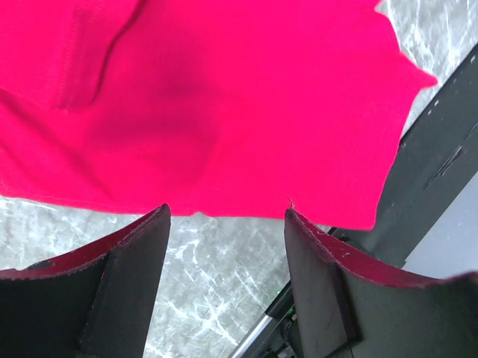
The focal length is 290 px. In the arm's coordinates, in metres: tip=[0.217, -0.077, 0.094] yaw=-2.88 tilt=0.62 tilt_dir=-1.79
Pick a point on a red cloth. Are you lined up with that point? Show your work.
Red cloth: at (211, 107)
Going straight down, the gripper lands at: (197, 168)
Error right in the picture ≈ 0.012 m
Error up in the picture ≈ 0.045 m
Picture right, in the arm's axes = (cos(yaw), sin(yaw)) = (cos(-2.88), sin(-2.88)) = (-0.966, -0.259)
Picture up, in the arm's axes = (-sin(yaw), cos(yaw)) = (0.259, -0.966)
Move = error right × picture right + error up × picture up = 0.012 × (-0.966, -0.259) + 0.045 × (0.259, -0.966) = (0.000, -0.047) m
New position = tip + move = (0.217, -0.077) + (0.000, -0.047) = (0.217, -0.124) m
Distance to move = √(0.000² + (-0.047)²) = 0.047 m
Lined up (within 0.02 m)? 0.047 ≥ 0.02, so no
